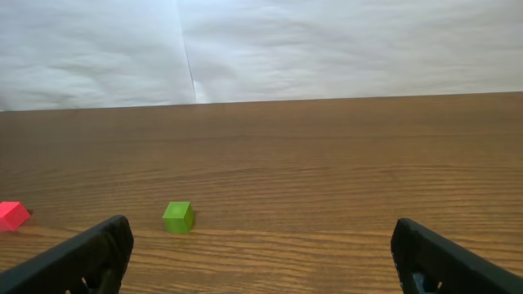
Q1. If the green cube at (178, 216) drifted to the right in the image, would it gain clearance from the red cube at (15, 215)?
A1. yes

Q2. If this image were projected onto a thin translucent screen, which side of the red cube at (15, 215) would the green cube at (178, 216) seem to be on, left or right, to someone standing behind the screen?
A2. left

